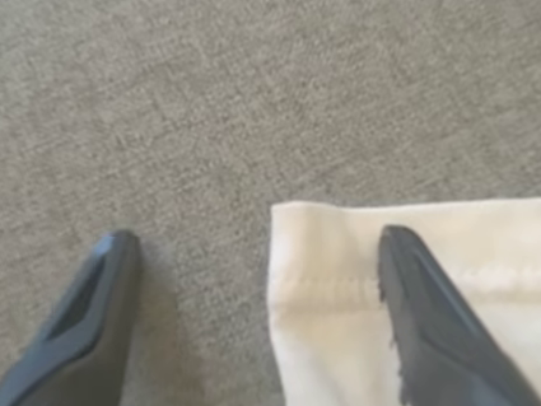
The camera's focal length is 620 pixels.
Range to the point at (x=225, y=0)?
(A) 21 centimeters
(B) 11 centimeters
Answer:
B
Judging from the image, how far is the point at (x=327, y=222) from the point at (x=343, y=362)?
(A) 2 centimeters
(B) 6 centimeters
(C) 4 centimeters
Answer:
A
Give me the range from the camera to the point at (x=281, y=245).
(A) 2 centimeters
(B) 5 centimeters
(C) 10 centimeters
(D) 20 centimeters
Answer:
C
What depth does the camera see the point at (x=327, y=222) at?
(A) 10 centimeters
(B) 6 centimeters
Answer:
A
What's the distance from my viewpoint to the point at (x=343, y=362)?
(A) 20 centimeters
(B) 10 centimeters
Answer:
B
If I drew a straight line from the point at (x=358, y=238) to the point at (x=171, y=353), how long would it be?
(A) 2 centimeters
(B) 13 centimeters
(C) 7 centimeters
(D) 3 centimeters
Answer:
D
